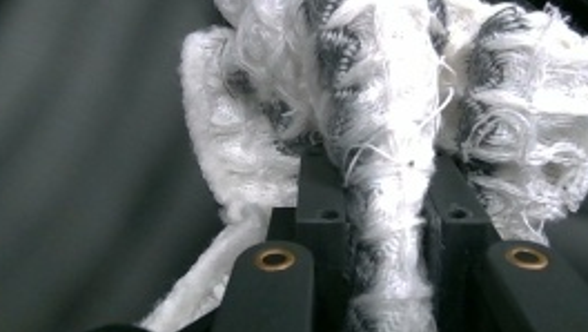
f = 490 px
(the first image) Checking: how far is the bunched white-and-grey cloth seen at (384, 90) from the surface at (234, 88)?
4.3 cm
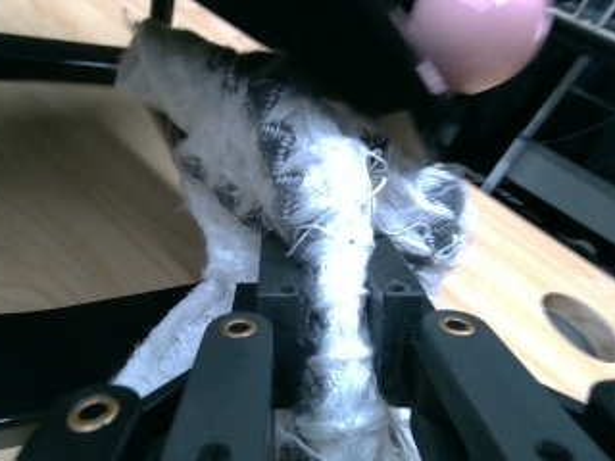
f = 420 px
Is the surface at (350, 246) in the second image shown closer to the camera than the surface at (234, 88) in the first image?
yes
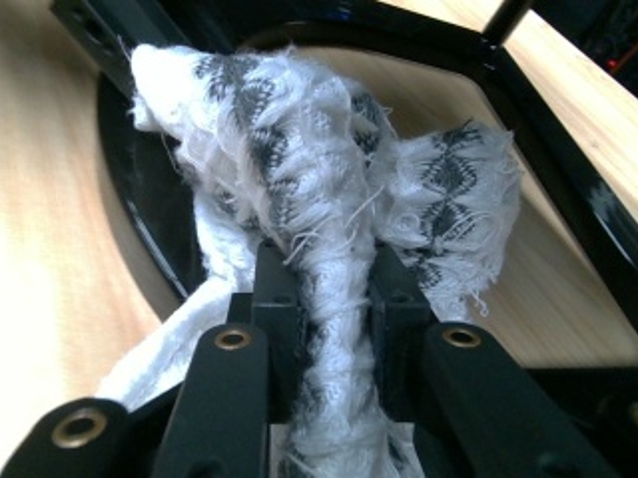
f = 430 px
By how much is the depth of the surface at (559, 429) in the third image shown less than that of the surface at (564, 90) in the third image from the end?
3.9 cm
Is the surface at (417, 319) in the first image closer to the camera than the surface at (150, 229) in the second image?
yes
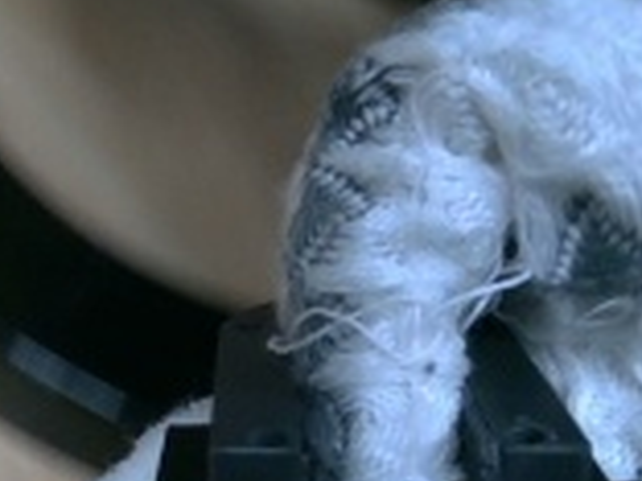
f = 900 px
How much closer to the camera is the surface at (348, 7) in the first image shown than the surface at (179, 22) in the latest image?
16.1 cm
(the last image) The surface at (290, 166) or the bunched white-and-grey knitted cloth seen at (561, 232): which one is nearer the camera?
the bunched white-and-grey knitted cloth seen at (561, 232)
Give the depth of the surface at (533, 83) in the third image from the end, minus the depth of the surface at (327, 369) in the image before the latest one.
137.4 cm
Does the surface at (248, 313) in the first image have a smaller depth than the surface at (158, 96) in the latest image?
yes
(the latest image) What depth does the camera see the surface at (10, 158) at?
18.6 cm
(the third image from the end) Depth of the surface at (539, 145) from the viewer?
143.4 cm
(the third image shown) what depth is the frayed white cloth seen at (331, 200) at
8.3 cm
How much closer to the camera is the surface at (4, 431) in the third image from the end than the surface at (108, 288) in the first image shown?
13.3 cm
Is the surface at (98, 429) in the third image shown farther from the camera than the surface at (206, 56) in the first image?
no
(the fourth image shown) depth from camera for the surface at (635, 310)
9.6 cm
